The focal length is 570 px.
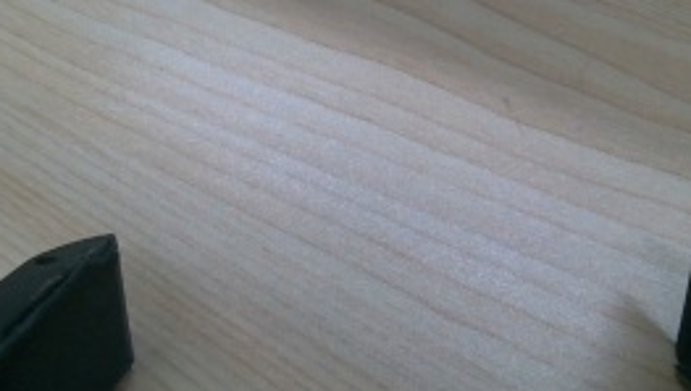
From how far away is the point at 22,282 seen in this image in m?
0.068

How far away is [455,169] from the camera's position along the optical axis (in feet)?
0.375

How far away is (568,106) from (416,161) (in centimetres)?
3.6

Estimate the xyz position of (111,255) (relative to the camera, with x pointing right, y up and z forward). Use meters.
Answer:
(-0.031, -0.008, 0.076)

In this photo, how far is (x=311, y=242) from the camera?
0.107 metres

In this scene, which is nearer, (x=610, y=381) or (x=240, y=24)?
(x=610, y=381)

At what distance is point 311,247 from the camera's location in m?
0.106

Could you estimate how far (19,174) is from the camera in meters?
0.115

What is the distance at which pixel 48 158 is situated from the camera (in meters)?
0.116

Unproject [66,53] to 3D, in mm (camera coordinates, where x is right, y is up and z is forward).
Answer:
(-63, 32, 130)

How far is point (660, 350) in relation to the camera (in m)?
0.097

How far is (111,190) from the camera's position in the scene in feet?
0.370

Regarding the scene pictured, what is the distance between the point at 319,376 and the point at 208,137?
5.4 cm

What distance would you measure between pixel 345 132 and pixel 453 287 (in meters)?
0.039

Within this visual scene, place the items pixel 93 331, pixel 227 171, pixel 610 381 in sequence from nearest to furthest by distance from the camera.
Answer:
pixel 93 331
pixel 610 381
pixel 227 171

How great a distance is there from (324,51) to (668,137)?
0.248 feet

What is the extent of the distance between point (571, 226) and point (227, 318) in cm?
6.6

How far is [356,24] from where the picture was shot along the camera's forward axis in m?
0.133

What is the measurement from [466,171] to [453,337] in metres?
0.034

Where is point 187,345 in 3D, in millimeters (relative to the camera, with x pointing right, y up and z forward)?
(-27, -26, 98)

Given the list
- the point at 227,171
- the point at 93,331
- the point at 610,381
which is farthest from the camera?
the point at 227,171

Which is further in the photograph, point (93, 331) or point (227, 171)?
point (227, 171)

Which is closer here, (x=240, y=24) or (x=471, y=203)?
(x=471, y=203)
